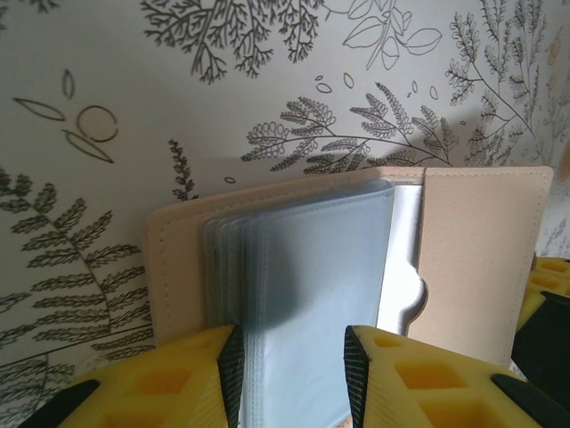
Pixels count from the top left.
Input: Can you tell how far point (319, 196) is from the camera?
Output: I'd estimate 0.108m.
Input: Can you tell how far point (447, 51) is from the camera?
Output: I'd estimate 0.132m.
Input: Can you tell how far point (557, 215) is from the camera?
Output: I'd estimate 0.284m.
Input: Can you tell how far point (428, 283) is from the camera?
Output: I'd estimate 0.135m.
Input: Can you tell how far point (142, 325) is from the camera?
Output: I'd estimate 0.090m.
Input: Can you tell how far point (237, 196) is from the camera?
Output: I'd estimate 0.094m.
